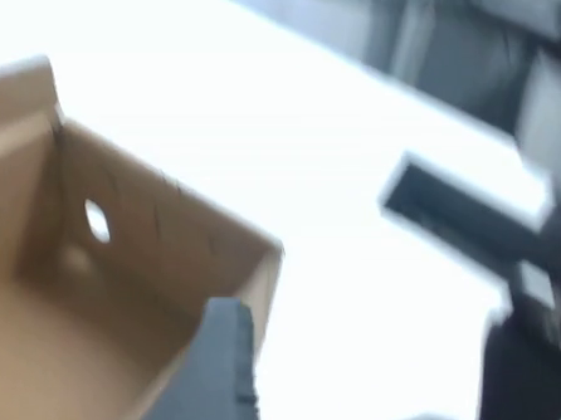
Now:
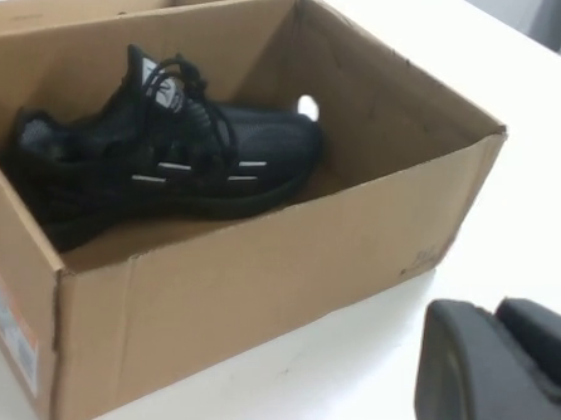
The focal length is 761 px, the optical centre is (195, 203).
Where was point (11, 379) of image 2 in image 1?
out of view
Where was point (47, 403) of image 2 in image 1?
out of view
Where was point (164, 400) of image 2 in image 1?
out of view
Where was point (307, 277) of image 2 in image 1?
out of view
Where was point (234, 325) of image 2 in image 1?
out of view
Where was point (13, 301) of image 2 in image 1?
out of view
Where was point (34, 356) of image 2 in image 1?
out of view
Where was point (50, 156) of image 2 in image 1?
out of view
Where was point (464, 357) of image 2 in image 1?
on the gripper
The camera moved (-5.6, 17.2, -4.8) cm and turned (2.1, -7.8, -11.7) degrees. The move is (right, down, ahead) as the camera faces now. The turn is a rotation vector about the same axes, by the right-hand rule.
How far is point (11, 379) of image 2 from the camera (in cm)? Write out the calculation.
Same point in image 1: out of view, so can't triangulate
Depth by eye ≈ 44.1 cm
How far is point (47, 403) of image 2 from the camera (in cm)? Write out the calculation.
Same point in image 1: out of view, so can't triangulate
Depth by eye ≈ 40.1 cm
